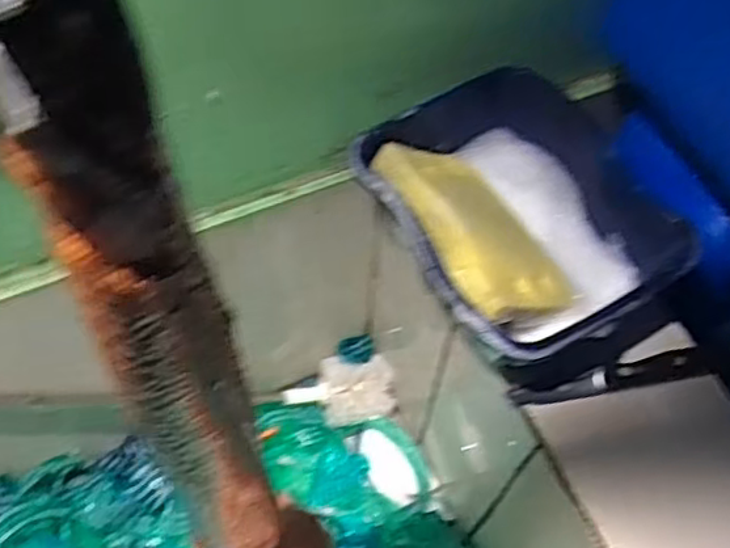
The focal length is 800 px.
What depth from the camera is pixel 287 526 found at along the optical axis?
1.811 feet

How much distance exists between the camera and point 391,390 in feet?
2.933

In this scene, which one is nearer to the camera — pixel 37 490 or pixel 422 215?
pixel 422 215

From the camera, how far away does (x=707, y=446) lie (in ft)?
1.873

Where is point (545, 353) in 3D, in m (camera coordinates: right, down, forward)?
(0.108, 0.047, 0.477)

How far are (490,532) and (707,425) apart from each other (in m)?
0.318

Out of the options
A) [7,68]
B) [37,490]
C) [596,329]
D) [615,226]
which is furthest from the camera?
[37,490]

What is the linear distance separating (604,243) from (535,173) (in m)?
0.075

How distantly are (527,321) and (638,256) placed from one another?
0.101m

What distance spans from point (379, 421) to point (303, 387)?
0.311 ft

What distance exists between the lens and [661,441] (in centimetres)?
59.3

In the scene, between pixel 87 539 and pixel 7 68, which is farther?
pixel 87 539

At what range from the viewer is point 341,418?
86.4cm

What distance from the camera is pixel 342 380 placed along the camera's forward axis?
2.860 feet

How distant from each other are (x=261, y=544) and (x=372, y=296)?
0.403 meters

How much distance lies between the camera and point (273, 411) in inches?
34.33

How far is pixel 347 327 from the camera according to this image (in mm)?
885

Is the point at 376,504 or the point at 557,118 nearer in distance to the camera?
the point at 557,118

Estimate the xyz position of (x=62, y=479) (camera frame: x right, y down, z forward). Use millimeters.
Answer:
(-306, 207, 805)

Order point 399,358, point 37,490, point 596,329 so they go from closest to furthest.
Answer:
point 596,329
point 37,490
point 399,358

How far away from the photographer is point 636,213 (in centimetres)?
55.7

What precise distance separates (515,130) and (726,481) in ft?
0.965

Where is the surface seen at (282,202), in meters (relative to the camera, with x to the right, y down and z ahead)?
(-0.064, -0.056, 0.624)
